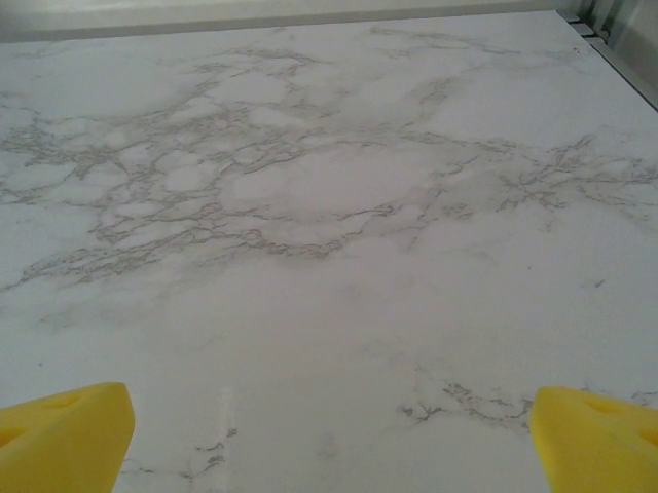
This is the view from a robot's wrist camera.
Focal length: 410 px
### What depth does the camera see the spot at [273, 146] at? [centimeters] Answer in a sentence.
The z-distance from the camera to the spot at [273, 146] is 25.5 cm.

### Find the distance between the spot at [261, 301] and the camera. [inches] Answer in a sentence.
The camera sees the spot at [261, 301] at a depth of 7.3 in.

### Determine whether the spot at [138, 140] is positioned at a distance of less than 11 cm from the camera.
No.

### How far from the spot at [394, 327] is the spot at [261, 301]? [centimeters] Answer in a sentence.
As the crow flies, the spot at [261, 301] to the spot at [394, 327] is 6.0 cm.

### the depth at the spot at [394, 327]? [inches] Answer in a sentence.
The z-distance from the camera to the spot at [394, 327] is 6.9 in.

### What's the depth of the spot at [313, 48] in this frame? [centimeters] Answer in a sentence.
From the lens, the spot at [313, 48] is about 33.4 cm away.

